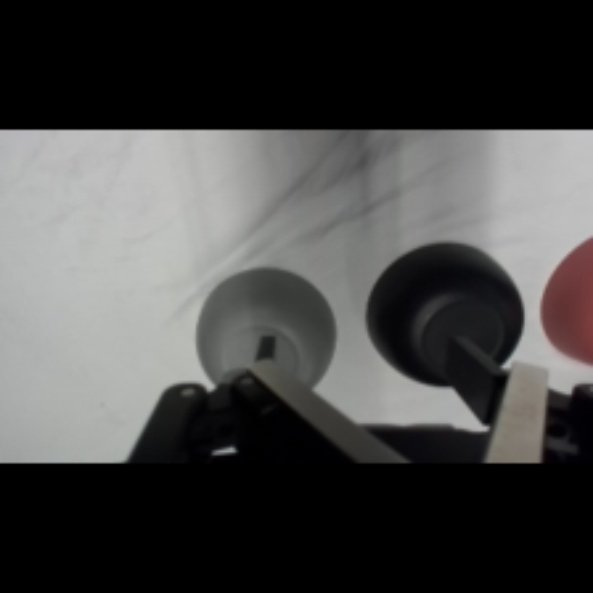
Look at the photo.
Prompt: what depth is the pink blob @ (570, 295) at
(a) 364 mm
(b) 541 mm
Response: (a) 364 mm

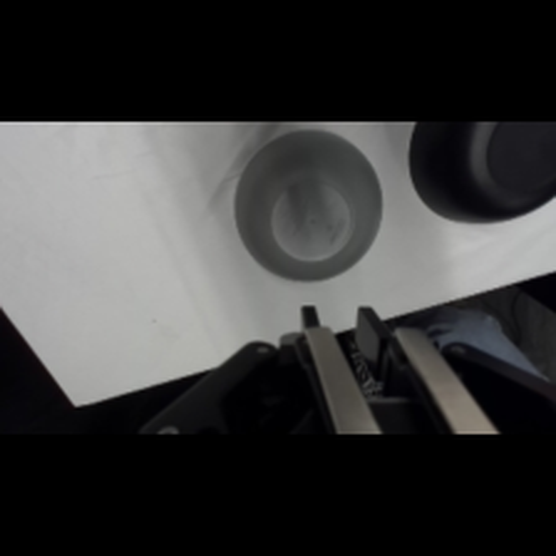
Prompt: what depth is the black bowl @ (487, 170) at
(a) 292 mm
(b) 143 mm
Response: (a) 292 mm

